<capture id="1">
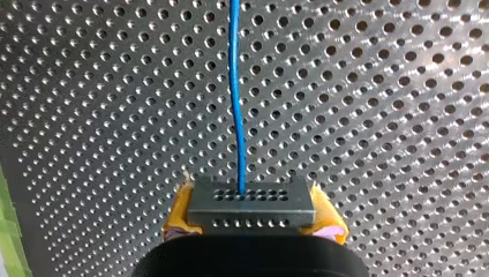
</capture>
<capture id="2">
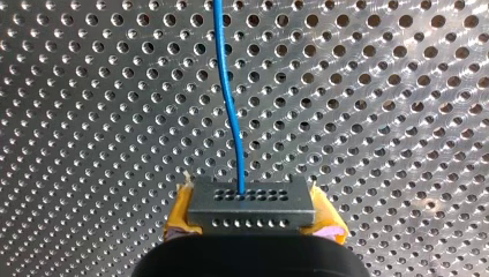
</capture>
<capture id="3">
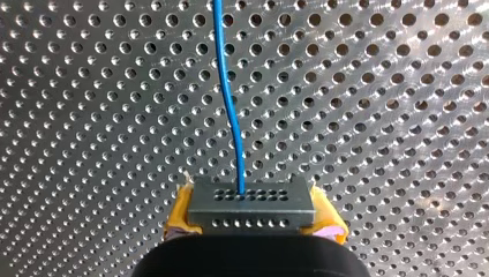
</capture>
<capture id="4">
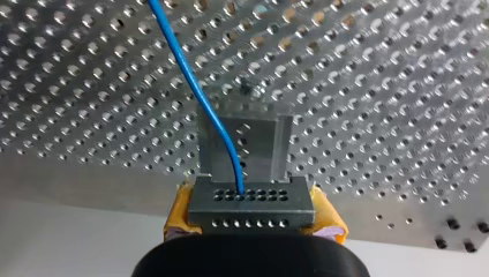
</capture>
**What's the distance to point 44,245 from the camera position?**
423mm

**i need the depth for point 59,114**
301mm

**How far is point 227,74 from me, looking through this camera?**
266mm

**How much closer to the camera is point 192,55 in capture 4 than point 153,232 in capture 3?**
107mm

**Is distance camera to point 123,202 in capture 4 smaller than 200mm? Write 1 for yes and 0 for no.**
0

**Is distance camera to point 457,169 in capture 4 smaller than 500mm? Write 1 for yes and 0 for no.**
1

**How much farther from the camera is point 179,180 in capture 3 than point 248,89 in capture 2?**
57mm

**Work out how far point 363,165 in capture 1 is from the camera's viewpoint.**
320mm

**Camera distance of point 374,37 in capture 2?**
236mm

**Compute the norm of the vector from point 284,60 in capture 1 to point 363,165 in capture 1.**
121mm

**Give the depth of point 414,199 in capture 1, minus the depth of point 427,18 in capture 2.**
101mm

